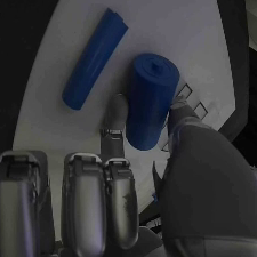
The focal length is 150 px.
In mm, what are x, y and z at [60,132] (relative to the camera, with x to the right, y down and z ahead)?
(-52, 2, 114)

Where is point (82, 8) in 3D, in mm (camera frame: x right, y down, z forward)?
(-25, -52, 73)

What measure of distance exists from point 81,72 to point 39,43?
0.028m

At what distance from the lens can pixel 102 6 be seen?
0.078 metres

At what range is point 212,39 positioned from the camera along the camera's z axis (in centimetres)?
13.8

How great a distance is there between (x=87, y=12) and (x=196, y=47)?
0.106 m

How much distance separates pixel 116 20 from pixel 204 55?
4.43 inches

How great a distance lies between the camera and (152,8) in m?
0.092

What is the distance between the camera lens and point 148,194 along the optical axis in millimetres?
340

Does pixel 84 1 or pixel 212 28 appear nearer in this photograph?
pixel 84 1

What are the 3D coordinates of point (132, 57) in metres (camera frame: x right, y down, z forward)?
(0.002, -0.042, 0.109)

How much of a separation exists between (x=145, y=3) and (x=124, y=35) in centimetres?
2.2

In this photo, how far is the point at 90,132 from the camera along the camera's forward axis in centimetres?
13.1

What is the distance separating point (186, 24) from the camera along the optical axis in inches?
4.44

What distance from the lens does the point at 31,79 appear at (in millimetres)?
81

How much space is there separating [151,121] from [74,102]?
5.5cm

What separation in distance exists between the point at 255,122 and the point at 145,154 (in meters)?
1.272

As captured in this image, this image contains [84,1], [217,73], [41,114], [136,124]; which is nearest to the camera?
[84,1]

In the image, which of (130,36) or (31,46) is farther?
(130,36)

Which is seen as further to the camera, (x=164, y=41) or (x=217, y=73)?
(x=217, y=73)

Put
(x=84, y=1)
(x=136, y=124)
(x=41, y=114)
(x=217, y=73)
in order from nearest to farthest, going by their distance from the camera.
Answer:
(x=84, y=1)
(x=41, y=114)
(x=136, y=124)
(x=217, y=73)

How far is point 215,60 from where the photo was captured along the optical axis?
163mm

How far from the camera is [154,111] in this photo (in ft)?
0.350
